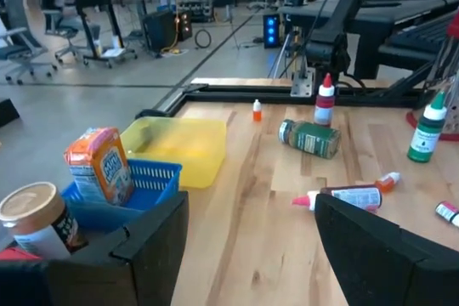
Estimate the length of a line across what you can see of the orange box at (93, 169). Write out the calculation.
Physical span: about 8.2 cm
Opposite edges: (73, 176), (126, 160)
Apparent span = sqrt((126 - 73)^2 + (176 - 160)^2) = 55 px
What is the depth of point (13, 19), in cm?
336.5
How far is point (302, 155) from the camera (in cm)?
51.6
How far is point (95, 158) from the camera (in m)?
0.361
